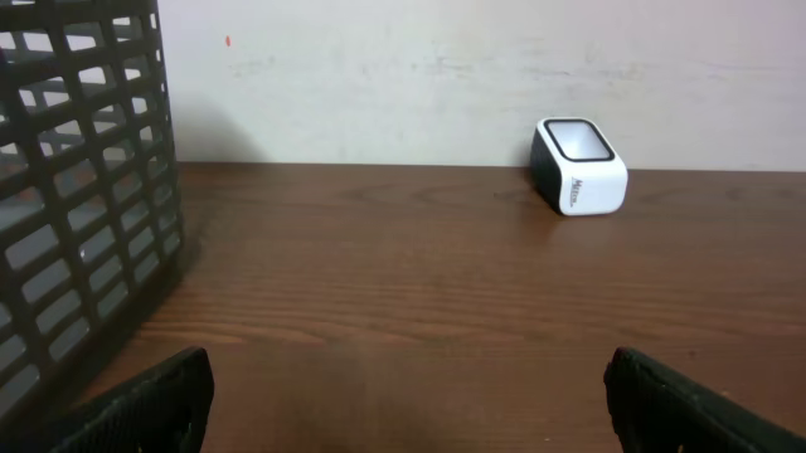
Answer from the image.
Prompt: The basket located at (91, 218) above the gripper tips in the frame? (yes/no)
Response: Yes.

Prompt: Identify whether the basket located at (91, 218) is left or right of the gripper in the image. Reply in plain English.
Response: Left, as far as I can tell.

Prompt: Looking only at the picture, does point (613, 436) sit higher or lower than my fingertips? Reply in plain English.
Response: Point (613, 436) is lower in the picture.

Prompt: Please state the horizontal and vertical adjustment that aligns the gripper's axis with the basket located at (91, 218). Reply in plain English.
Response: Go 204 mm to the left and 39 mm down.

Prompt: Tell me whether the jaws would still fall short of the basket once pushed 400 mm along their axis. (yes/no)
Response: no

